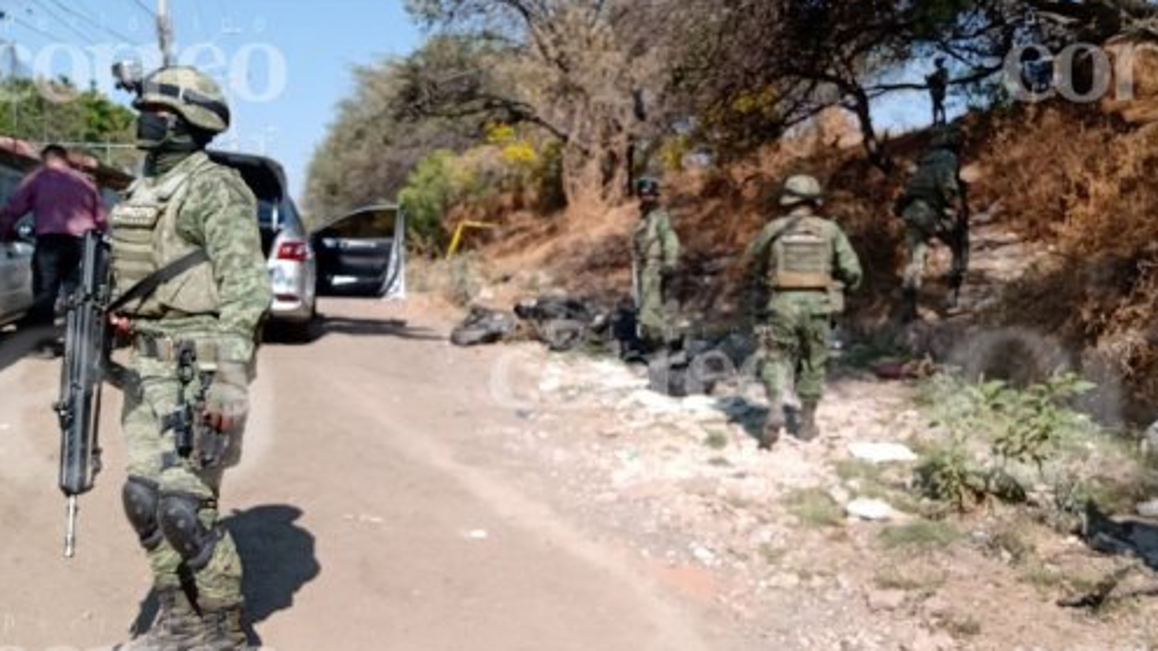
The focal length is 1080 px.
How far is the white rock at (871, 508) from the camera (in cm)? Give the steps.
Endpoints: (845, 506), (897, 512)
Physical size ~ 26.0 cm
Apparent size = sqrt((897 - 845)**2 + (512 - 506)**2) = 52 px
Depth = focal length * physical size / apparent size = 1080 * 26.0 / 52 = 540.0 cm
